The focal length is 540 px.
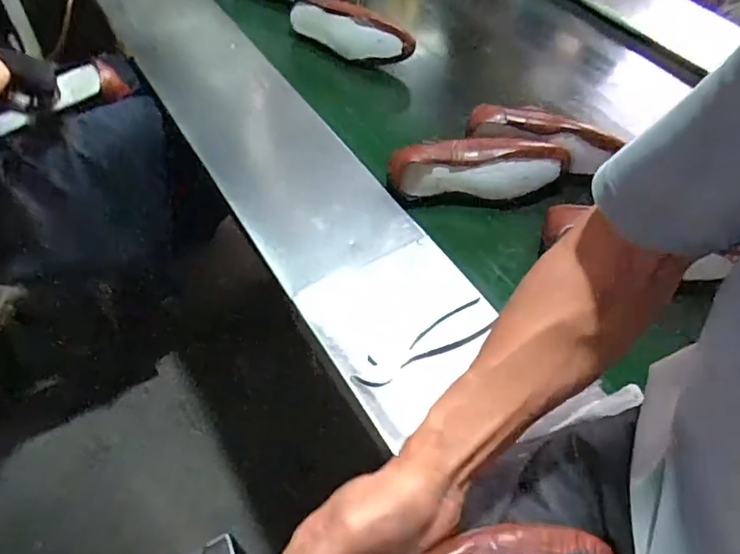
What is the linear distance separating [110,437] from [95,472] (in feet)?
0.266

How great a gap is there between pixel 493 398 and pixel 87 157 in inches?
35.01

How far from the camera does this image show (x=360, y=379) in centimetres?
65.1

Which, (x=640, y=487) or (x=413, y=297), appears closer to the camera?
(x=640, y=487)

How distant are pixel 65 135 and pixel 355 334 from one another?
2.143 ft

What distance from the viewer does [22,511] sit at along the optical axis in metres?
1.169

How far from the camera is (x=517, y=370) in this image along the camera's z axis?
37.2 centimetres

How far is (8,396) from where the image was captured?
3.836 ft

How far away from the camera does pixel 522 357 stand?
37.3 cm

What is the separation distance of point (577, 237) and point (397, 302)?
35.0cm

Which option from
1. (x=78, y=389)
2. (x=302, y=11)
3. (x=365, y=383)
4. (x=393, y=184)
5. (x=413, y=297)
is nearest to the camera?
(x=365, y=383)

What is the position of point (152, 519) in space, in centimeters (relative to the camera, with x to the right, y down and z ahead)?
(-51.1, 57.0, 127.5)

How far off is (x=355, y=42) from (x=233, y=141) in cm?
53.5

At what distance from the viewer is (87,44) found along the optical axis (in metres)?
1.338

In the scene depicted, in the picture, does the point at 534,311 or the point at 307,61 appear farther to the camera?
the point at 307,61

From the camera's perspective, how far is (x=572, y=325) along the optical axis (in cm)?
37.4

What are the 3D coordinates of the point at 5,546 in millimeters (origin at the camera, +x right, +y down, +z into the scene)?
(-761, 564, 1136)

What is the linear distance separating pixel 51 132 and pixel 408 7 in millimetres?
1196

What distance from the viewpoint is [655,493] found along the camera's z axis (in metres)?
0.340

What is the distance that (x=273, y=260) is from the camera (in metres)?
0.754

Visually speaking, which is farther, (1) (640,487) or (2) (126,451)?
(2) (126,451)

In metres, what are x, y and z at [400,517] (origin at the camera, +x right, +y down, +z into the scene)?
(0.019, 0.145, 0.328)

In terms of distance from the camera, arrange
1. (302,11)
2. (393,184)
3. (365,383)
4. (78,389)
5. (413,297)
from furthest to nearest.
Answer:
1. (78,389)
2. (302,11)
3. (393,184)
4. (413,297)
5. (365,383)
